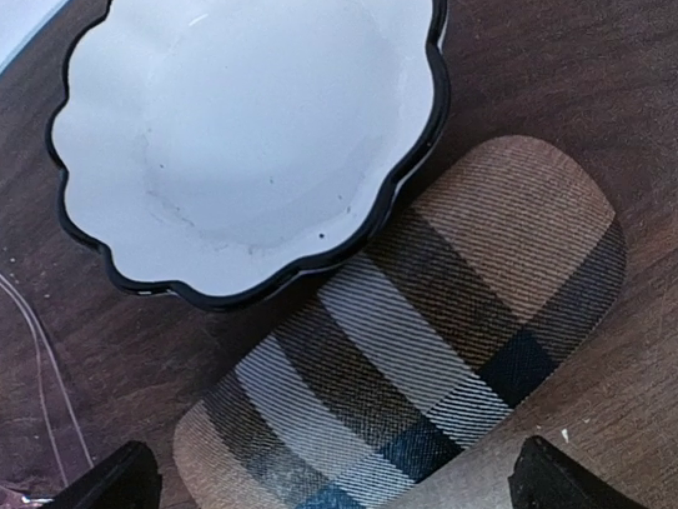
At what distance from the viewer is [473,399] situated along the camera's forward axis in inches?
3.76

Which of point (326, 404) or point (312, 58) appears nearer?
point (326, 404)

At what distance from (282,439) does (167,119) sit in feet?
0.42

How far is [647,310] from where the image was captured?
119 mm

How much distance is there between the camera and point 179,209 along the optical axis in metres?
0.15

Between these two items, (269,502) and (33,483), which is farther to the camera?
(33,483)

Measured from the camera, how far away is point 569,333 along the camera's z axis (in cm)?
9.4

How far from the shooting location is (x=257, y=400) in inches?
4.26

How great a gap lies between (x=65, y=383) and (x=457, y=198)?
0.20 meters

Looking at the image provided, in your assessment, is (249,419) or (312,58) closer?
(249,419)

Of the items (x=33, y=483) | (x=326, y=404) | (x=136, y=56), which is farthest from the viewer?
(x=33, y=483)

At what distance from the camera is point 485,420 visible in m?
0.10

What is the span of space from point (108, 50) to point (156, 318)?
112 mm

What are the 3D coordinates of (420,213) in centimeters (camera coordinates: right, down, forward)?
(2.1, -1.0, 10.6)

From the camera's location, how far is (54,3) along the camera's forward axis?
207 mm

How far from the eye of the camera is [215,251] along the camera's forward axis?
142 millimetres

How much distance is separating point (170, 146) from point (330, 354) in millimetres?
107

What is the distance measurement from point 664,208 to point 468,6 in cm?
10.5

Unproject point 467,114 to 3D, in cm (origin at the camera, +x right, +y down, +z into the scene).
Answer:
(4.5, -4.9, 13.9)

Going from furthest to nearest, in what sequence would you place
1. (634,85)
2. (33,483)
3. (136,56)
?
(33,483) → (136,56) → (634,85)

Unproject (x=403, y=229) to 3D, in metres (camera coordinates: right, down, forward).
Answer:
(0.016, -0.006, 0.106)

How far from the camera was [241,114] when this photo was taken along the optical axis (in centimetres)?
15.1

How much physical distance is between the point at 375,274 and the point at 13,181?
0.23 metres
